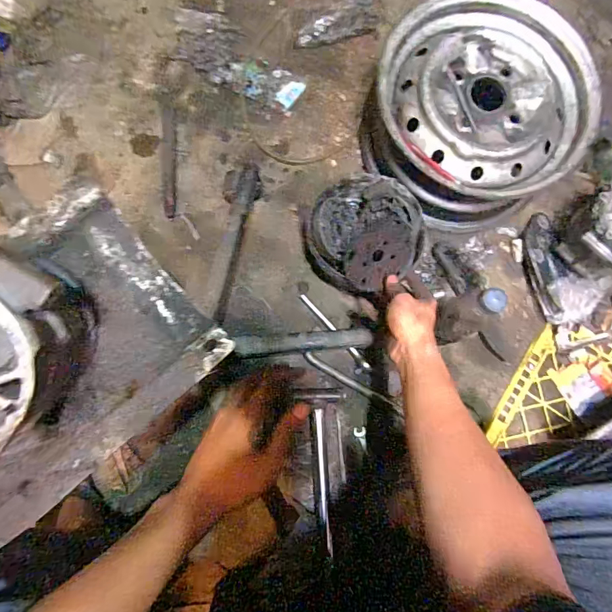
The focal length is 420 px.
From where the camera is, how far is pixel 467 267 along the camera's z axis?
0.74m

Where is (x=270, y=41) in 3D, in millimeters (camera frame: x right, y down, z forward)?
(-65, -491, 813)

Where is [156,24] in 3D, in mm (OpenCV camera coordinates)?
(-275, -517, 808)

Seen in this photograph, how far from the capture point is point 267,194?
30.56 inches

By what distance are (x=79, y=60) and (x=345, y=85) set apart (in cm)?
48.4

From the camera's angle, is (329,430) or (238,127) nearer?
(329,430)

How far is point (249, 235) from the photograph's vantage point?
761 millimetres

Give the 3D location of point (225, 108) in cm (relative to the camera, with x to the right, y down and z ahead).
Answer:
(-14.7, -35.9, 79.1)

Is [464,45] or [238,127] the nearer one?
[464,45]

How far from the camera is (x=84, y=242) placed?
12.84 inches

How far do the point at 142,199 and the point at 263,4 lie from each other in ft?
1.43

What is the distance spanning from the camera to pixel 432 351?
1.595 feet

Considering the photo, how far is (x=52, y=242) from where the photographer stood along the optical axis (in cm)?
32.0

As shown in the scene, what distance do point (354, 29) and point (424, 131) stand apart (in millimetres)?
300

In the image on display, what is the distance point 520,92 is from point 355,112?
27.7 cm

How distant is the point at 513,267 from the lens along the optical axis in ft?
2.52

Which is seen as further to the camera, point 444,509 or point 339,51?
point 339,51

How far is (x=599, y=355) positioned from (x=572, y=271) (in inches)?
6.25

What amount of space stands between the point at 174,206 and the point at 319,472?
0.52 m

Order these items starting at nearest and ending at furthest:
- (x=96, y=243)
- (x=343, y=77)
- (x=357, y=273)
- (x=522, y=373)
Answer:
(x=96, y=243) → (x=357, y=273) → (x=522, y=373) → (x=343, y=77)

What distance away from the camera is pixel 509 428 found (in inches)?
28.03

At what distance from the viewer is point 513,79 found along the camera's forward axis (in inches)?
26.61

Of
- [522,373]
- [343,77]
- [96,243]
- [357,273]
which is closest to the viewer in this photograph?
[96,243]
